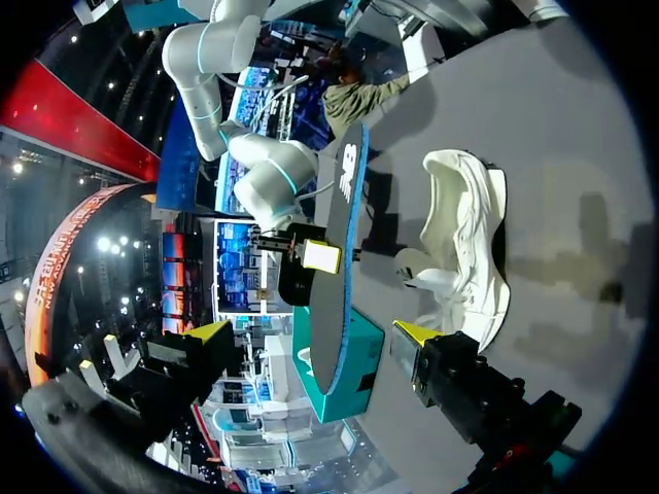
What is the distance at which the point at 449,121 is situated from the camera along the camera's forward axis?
308 millimetres

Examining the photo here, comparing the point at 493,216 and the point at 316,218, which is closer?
the point at 493,216

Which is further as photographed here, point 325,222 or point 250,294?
point 250,294

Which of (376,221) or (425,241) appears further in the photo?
(376,221)

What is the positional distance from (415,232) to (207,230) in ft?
18.954

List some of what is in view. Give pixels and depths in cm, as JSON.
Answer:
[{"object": "shoe", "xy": [469, 242], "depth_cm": 19.5}, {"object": "insole", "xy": [332, 309], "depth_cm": 18.1}]

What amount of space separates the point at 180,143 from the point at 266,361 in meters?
4.973

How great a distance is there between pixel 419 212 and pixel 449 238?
0.139 meters

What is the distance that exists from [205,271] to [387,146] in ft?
19.333

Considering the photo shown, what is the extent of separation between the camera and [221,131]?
47.4 centimetres

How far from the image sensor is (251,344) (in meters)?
5.200

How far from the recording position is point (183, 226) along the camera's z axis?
4.969 meters

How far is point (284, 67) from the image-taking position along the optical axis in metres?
2.620

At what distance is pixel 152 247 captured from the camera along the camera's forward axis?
15.354 feet

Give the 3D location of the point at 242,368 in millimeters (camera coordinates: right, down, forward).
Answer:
(-2101, 3240, 4835)

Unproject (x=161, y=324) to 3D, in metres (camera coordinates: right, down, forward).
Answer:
(-4.771, 2.325, 4.864)

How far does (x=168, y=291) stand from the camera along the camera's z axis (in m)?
4.970

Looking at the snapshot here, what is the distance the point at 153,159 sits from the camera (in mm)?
3849
